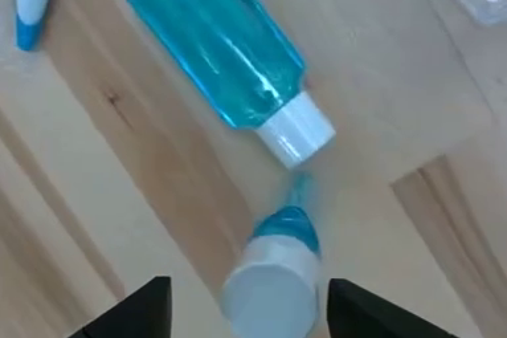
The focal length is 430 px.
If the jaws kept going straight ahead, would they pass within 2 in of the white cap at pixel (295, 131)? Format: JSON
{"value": true}
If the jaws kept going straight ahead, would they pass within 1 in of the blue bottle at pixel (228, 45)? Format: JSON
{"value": false}
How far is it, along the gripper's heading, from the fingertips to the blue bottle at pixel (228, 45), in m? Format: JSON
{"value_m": 0.067}
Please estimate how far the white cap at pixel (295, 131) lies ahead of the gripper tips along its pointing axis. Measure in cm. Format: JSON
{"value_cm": 5.9}
